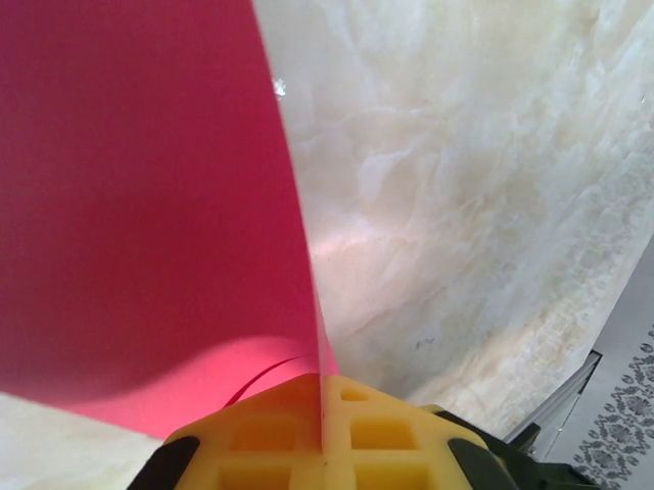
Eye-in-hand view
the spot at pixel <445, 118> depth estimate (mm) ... 131
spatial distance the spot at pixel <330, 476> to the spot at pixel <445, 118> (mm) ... 114
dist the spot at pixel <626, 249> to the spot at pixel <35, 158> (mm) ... 495
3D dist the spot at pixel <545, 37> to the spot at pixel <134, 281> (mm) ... 162
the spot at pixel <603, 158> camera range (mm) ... 245
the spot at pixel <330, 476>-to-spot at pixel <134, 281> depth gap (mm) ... 31
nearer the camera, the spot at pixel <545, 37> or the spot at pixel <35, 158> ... spot at pixel <35, 158>
